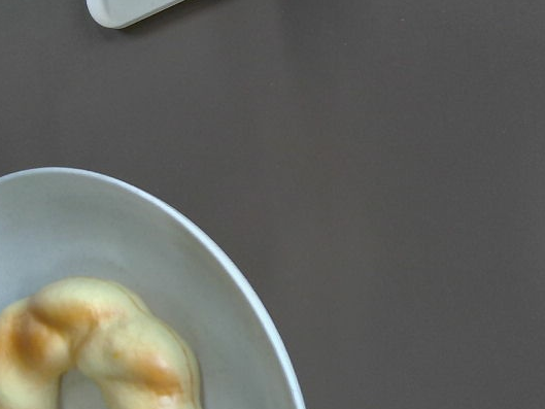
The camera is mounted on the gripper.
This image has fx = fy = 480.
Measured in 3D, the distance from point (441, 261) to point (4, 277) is 10 inches.
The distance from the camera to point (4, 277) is 7 inches.
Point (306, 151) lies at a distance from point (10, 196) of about 8 inches.
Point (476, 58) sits 12 inches from the camera.
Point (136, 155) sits 16 inches from the camera.
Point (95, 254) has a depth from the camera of 7 inches.
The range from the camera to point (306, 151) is 14 inches.
